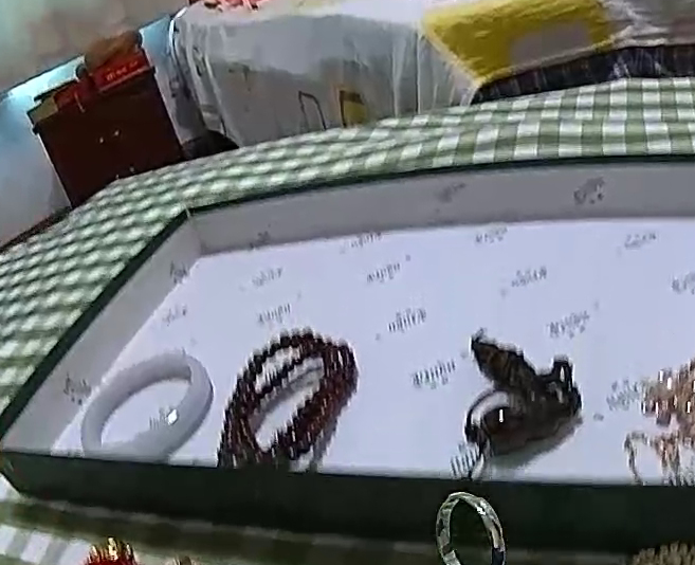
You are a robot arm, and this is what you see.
1. What's the depth to pixel (276, 89)?
The camera is 46.0 inches from pixel (276, 89).
2. Which is at a greater distance from the camera, pixel (125, 425) or pixel (244, 14)?
Pixel (244, 14), it's more distant.
3. If I drew a straight line from pixel (244, 14) to pixel (276, 89), how long would it be?
I get 23.4 inches.
4. Need depth of pixel (185, 420) from the camera.
Close to 10.7 inches.
5. Distance from camera: which is greater, pixel (683, 550) or pixel (623, 198)?
My answer is pixel (623, 198).
6. Distance of pixel (563, 239) from the lens?
That's 12.3 inches.
7. What is the Euclidean distance between pixel (623, 198) and pixel (683, 550)?
It comes to 8.2 inches.
